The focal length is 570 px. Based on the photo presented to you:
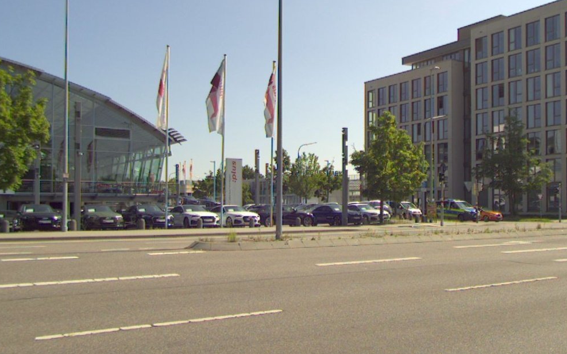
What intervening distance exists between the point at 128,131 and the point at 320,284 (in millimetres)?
39207

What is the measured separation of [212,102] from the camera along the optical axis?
95.7 ft

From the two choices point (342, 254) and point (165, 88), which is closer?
point (342, 254)

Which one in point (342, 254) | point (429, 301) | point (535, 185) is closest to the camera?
point (429, 301)

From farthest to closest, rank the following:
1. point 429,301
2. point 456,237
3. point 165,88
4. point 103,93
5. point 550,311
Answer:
point 103,93 → point 165,88 → point 456,237 → point 429,301 → point 550,311

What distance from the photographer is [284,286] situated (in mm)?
8828

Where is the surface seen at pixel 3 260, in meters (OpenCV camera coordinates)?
(-5.51, 1.58, 11.02)

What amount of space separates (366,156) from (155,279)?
2731cm

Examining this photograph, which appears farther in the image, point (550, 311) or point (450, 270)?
point (450, 270)

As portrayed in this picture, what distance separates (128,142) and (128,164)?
176cm

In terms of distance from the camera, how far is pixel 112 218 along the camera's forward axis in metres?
28.0

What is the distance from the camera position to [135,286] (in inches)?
339

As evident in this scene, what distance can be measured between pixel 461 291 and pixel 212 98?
880 inches

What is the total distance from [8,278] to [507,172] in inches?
2384

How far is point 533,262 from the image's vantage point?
12.2 metres

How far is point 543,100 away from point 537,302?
7363 cm

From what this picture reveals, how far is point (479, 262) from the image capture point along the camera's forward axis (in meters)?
12.0

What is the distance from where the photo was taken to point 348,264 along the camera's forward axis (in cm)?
1157

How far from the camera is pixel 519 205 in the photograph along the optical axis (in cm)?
7572

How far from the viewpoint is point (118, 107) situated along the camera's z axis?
148 feet

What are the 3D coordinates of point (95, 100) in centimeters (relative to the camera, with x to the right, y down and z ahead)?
(-1469, -575, 4416)

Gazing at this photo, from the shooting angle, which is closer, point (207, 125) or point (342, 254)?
point (342, 254)

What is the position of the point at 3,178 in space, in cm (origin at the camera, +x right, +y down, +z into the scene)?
(-1199, 4, 2410)
